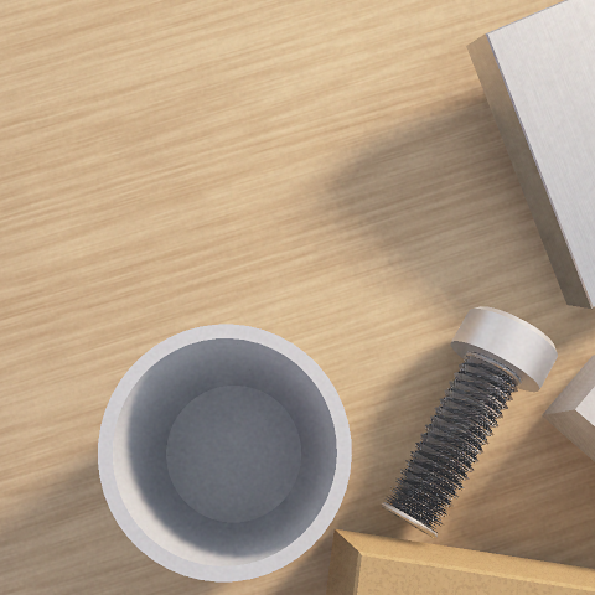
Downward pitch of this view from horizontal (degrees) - 79°
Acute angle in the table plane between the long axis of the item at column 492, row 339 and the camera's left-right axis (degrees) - 59°
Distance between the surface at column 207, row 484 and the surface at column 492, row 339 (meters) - 0.102 m
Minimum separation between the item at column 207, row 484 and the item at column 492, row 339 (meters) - 0.020 m
